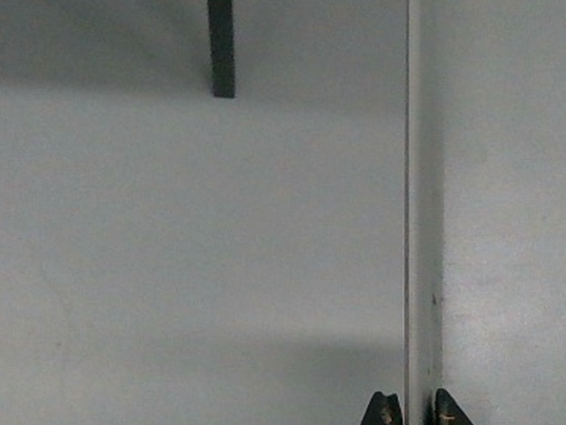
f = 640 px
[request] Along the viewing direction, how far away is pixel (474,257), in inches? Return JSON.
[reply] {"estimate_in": 4}
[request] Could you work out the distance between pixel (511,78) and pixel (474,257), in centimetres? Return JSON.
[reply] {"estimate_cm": 4}
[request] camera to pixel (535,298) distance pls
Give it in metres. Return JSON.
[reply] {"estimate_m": 0.11}
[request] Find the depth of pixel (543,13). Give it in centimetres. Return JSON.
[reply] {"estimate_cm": 13}
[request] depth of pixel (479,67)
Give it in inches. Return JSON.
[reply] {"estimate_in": 5}
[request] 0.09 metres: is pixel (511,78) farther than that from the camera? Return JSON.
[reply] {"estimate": true}
